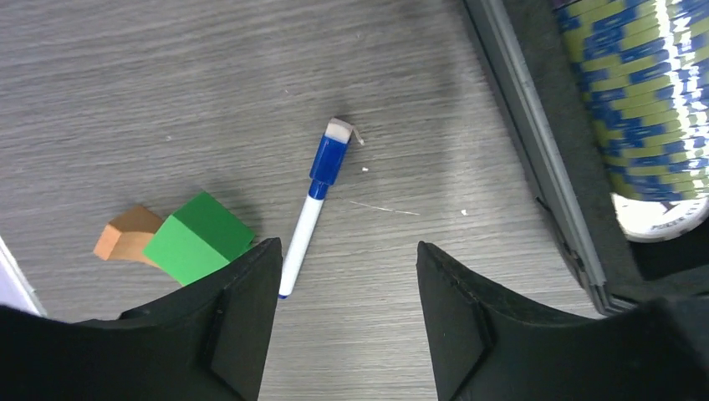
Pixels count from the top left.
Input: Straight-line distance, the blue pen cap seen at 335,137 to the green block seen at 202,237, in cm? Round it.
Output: The distance is about 8 cm.
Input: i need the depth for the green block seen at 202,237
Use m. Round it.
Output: 0.18 m or so.
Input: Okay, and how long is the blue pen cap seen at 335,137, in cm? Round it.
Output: Best guess, 4 cm.
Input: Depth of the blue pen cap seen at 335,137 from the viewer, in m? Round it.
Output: Looks like 0.17 m.
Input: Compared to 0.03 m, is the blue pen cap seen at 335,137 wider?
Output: No
